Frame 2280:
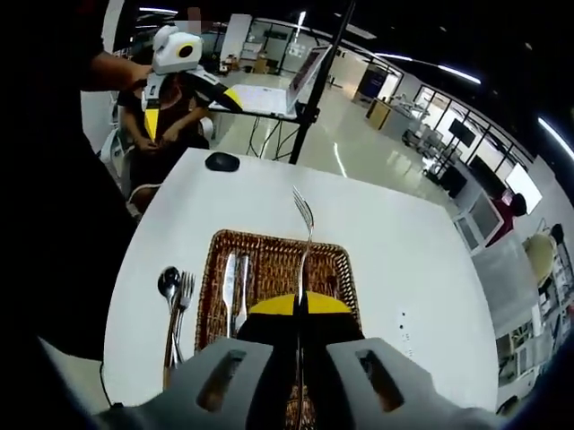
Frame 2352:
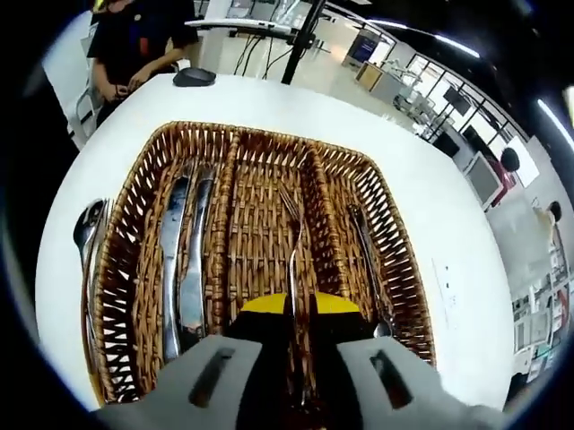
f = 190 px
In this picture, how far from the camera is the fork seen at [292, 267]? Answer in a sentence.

The fork seen at [292, 267] has a depth from the camera of 0.16 metres.

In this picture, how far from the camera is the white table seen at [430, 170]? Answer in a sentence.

From the lens, the white table seen at [430, 170] is about 0.42 metres away.

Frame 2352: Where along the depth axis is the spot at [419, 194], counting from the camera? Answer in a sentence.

The estimated depth of the spot at [419, 194] from the camera is 0.32 metres.

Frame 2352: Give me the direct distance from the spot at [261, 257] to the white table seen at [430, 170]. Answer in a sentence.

Taking depth into account, the spot at [261, 257] and the white table seen at [430, 170] are 0.50 metres apart.

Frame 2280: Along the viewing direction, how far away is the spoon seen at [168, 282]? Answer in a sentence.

Measured from the camera, the spoon seen at [168, 282] is 0.25 metres away.

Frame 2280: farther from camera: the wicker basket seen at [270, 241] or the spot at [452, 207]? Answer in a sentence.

Looking at the wicker basket seen at [270, 241] and the spot at [452, 207], the one further back is the spot at [452, 207].

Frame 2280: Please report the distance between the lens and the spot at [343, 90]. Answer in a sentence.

Seen from the camera, the spot at [343, 90] lies at a depth of 5.28 metres.

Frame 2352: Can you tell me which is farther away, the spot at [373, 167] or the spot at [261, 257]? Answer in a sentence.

Given the spot at [373, 167] and the spot at [261, 257], the farther one from the lens is the spot at [373, 167].

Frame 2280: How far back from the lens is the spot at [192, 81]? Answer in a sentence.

The distance between the camera and the spot at [192, 81] comes out to 0.23 metres.

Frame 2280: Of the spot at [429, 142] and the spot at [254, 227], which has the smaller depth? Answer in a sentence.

Looking at the spot at [429, 142] and the spot at [254, 227], the camera sits closer to the spot at [254, 227].

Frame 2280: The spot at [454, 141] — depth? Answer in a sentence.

From the lens, the spot at [454, 141] is about 3.44 metres away.

